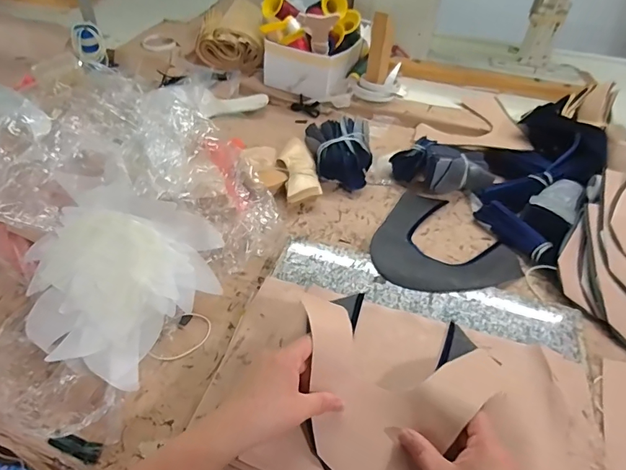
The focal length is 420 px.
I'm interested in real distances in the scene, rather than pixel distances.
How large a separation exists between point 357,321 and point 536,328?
0.221 metres

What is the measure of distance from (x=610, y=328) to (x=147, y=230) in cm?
60.6

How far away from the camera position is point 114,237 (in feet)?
1.707

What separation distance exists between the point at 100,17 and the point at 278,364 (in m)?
1.372

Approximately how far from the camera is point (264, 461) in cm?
41.0

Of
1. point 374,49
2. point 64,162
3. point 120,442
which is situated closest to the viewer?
point 120,442

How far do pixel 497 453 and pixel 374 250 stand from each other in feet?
1.012

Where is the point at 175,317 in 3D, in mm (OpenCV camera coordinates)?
(-166, 100, 503)

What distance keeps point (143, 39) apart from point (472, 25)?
1678 mm

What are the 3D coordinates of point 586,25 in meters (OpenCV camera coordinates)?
(1.266, -0.973, 1.930)

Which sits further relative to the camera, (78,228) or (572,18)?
(572,18)

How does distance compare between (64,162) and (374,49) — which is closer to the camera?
(64,162)

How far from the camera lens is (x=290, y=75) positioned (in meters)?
0.874

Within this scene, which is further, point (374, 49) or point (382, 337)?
point (374, 49)

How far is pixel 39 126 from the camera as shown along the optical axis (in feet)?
1.875

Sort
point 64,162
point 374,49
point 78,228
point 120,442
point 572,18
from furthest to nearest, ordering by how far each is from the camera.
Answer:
point 572,18 → point 374,49 → point 64,162 → point 78,228 → point 120,442

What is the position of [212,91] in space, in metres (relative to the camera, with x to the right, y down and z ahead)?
(-0.221, -0.314, 0.912)

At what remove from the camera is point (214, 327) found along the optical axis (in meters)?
0.514

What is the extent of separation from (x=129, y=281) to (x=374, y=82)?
0.627m

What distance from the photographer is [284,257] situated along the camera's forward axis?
1.902 ft

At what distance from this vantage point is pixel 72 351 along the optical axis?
44.8 centimetres

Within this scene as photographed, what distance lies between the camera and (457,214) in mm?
677

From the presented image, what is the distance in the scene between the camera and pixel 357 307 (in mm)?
517
